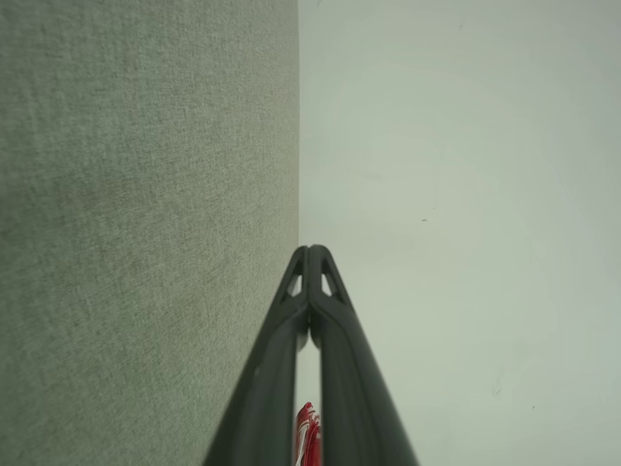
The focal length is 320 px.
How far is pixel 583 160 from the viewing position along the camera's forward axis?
33.0 cm

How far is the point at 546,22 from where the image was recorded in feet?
1.11

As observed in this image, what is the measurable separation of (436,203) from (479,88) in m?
0.13

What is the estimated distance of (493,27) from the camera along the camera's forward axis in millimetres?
338

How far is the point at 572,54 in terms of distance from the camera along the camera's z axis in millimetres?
330

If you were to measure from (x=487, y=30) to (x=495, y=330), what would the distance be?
37.2 centimetres

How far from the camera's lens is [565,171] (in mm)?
336

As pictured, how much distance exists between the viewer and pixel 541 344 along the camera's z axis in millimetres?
417

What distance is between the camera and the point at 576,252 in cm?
36.4

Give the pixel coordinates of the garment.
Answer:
[308, 433]

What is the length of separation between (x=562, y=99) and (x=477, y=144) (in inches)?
4.31

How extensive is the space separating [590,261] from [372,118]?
305 millimetres

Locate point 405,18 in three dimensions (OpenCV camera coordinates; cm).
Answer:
(11.0, -24.9, 35.6)

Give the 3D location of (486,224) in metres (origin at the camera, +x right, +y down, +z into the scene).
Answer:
(0.209, -0.010, 0.378)

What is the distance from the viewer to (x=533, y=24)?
33.8 cm
